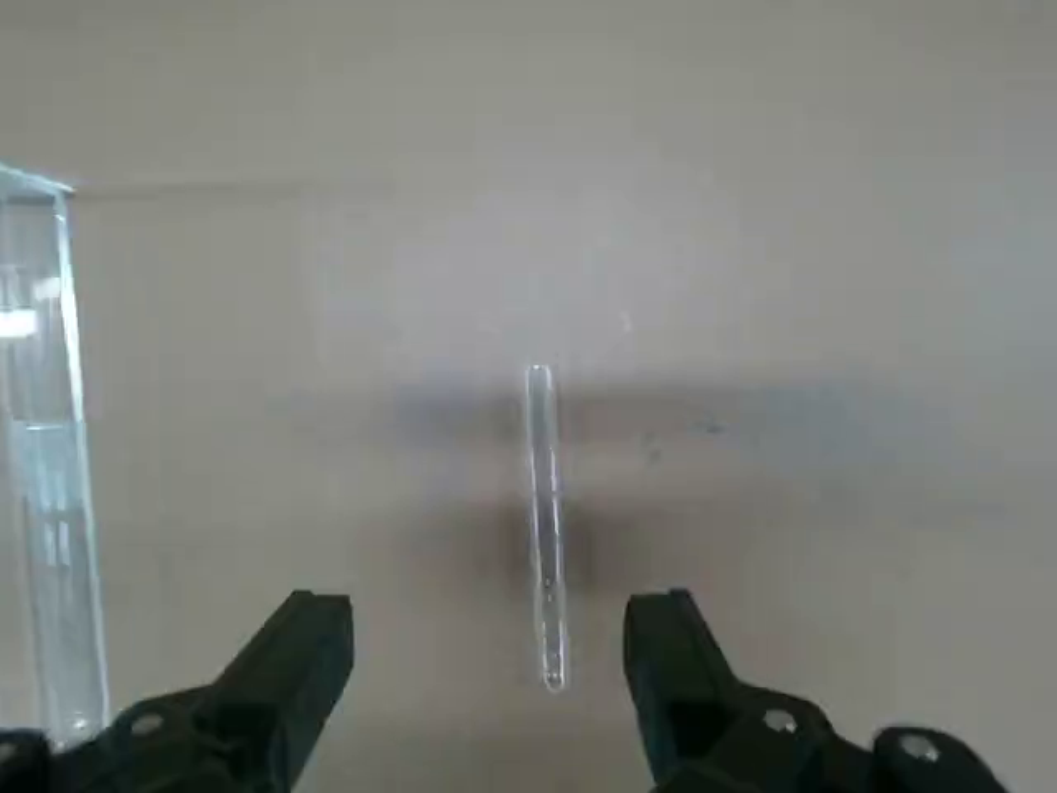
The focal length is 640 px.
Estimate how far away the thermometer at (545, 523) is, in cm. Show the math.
Physical span ≈ 18.3 cm
Edge pixels: (538, 365), (554, 690)
Span in pixels = √((554 − 538)² + (690 − 365)²) = 325 px
Depth = focal length × physical span ÷ span in pixels = 640 × 18.3 ÷ 325 = 36.0 cm
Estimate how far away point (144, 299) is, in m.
0.35
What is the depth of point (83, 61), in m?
0.34
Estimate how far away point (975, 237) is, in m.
0.33
